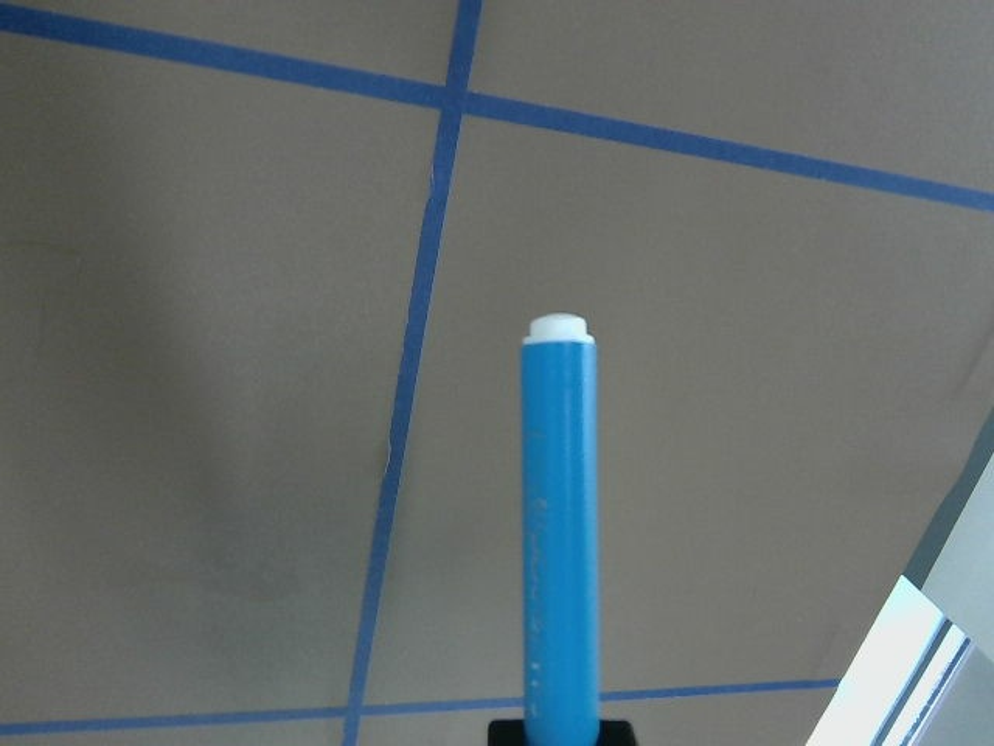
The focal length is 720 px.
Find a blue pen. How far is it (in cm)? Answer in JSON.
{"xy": [556, 350], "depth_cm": 13.2}
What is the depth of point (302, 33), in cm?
29.8
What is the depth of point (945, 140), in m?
0.39
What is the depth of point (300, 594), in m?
0.44
